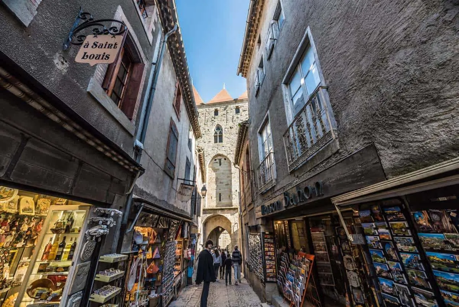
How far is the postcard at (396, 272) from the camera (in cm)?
186.4
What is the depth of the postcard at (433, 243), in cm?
156.0
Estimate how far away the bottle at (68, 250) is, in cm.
303.7
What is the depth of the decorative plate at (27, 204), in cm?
308.0
